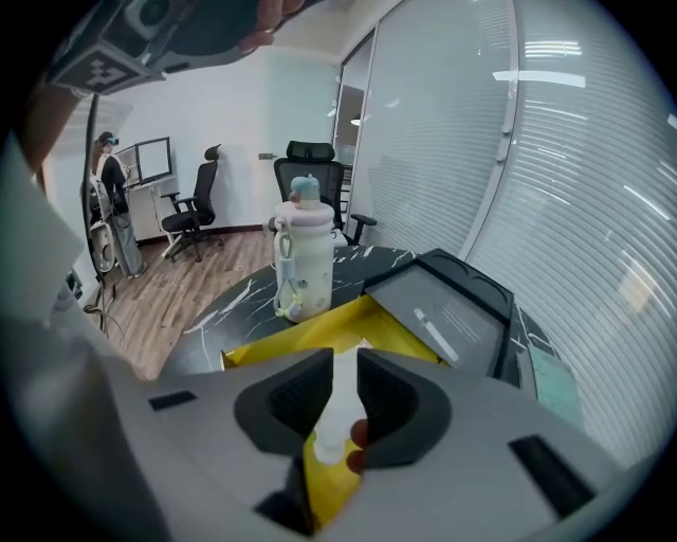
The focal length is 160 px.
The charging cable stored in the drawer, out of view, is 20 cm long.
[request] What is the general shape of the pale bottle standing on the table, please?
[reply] Upright and roughly cylindrical
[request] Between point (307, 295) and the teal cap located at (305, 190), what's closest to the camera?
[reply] teal cap located at (305, 190)
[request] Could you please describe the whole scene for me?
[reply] A gripper is held over a dark table in an office, with a yellow box, a dark case and a pale bottle in front of it. Behind the table are black office chairs, a wood-look floor and glass panels. On the left, a person stands near some monitors.
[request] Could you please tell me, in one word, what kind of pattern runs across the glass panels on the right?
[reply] Stripes
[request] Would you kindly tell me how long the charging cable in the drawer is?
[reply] The charging cable in the drawer is 20 cm long.
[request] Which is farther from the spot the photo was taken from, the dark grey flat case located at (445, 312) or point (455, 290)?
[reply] point (455, 290)
